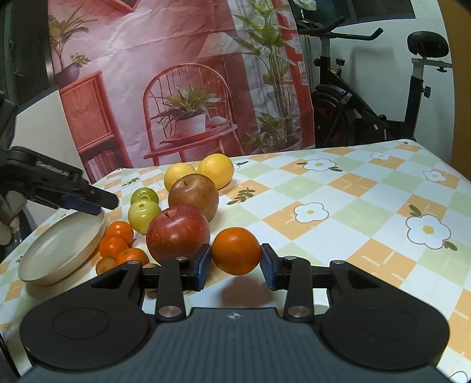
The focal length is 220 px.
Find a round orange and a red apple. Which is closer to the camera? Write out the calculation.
Round orange: at (236, 252), depth ≈ 12.9 cm
Red apple: at (179, 230), depth ≈ 18.0 cm
Compare the depths: 12.9 < 18.0
Answer: round orange
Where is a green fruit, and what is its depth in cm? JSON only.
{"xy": [143, 210], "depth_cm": 26.6}
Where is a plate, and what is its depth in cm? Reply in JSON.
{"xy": [67, 244], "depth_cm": 29.5}
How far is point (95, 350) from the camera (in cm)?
3.4
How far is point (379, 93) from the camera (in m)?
1.049
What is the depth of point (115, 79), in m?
0.732
